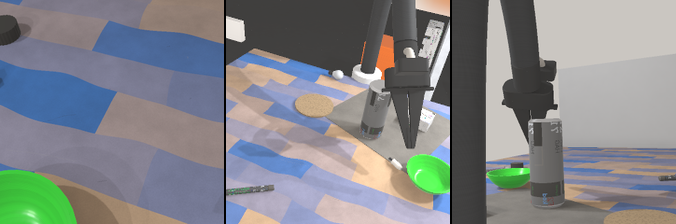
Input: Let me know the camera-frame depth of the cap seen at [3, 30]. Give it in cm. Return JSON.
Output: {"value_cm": 33.3}
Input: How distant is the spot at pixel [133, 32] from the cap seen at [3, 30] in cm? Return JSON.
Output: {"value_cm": 14.3}
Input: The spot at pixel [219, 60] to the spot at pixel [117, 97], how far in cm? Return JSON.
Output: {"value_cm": 10.8}
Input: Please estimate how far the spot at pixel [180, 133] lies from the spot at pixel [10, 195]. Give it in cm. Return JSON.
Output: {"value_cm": 13.9}
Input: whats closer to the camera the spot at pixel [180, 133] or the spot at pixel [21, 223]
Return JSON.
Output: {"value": "spot at pixel [21, 223]"}
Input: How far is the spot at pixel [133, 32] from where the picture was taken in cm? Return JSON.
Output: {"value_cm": 33.7}
